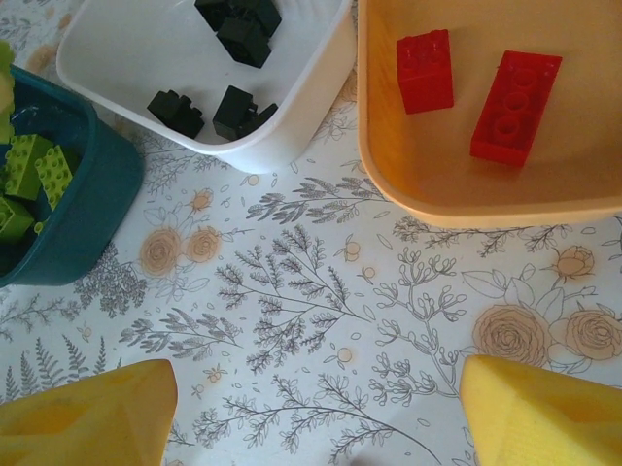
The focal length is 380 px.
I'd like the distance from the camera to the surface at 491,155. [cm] around 22.7 cm
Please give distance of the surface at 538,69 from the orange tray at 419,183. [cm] around 9.4 cm
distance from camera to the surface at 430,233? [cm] around 24.3 cm
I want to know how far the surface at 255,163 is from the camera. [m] around 0.263 m
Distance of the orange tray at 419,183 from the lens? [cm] around 25.0 cm
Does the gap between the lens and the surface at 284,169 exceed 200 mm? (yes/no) yes
